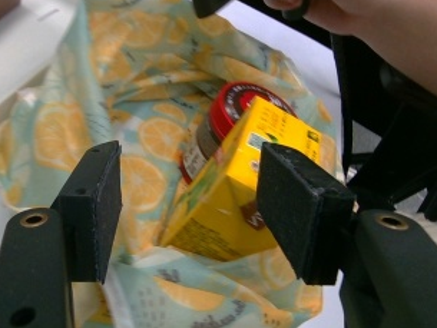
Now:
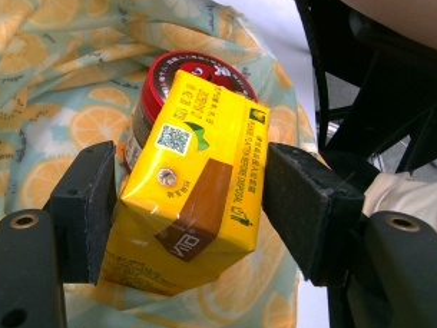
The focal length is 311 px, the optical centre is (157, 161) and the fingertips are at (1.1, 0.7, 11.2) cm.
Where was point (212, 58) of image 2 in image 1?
[267, 90]
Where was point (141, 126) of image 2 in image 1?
[206, 137]
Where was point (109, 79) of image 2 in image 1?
[170, 97]
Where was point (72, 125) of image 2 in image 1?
[140, 131]
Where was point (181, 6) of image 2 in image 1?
[246, 47]
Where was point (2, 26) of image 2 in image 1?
[112, 43]
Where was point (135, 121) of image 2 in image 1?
[199, 132]
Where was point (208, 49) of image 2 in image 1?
[263, 83]
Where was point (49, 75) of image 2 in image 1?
[129, 87]
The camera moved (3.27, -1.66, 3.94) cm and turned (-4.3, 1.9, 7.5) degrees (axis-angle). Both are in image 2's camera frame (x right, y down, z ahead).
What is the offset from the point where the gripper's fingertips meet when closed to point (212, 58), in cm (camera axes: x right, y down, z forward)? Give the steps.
Match in image 1: (267, 90)
Lens distortion: small
Corrected for the turn = (267, 90) rotated by (4.3, -1.9, -7.5) degrees = (246, 53)
Shift in x = 246 - 212 = 34 px
Pixels from centre = 246 - 157 = 89 px
Depth = (focal length × move right - pixels from centre × move ahead) / shift = (311 × 3.27 - 89 × 3.94) / 34 = (1016.97 - 350.66) / 34 = 666.31 / 34 = 19.6 cm
Right of the camera = (x - centre x) × depth / focal length = (212 - 157) × 19.6 / 311 = 3.5 cm
Down from the camera = (y - centre y) × depth / focal length = (58 - 161) × 19.6 / 311 = -6.5 cm
From the fingertips = (right, down, depth) - fingertips = (3.5, -6.5, 19.6) - (1.1, 0.7, 11.2) = (2.4, -7.2, 8.4) cm
Would closing now pinch that exact spot? no
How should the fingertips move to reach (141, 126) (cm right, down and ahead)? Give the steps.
Match in image 1: (206, 137)
Lens distortion: small
Corrected for the turn = (206, 137) rotated by (4.3, -1.9, -7.5) degrees = (191, 108)
Shift in x = 191 - 141 = 50 px
Pixels from centre = 191 - 157 = 34 px
Depth = (focal length × move right - pixels from centre × move ahead) / shift = (311 × 3.27 - 34 × 3.94) / 50 = (1016.97 - 133.96) / 50 = 883.01 / 50 = 17.7 cm
Right of the camera = (x - centre x) × depth / focal length = (141 - 157) × 17.7 / 311 = -0.9 cm
Down from the camera = (y - centre y) × depth / focal length = (126 - 161) × 17.7 / 311 = -2.0 cm
From the fingertips = (right, down, depth) - fingertips = (-0.9, -2.0, 17.7) - (1.1, 0.7, 11.2) = (-2.0, -2.7, 6.5) cm
Would closing now pinch that exact spot? no
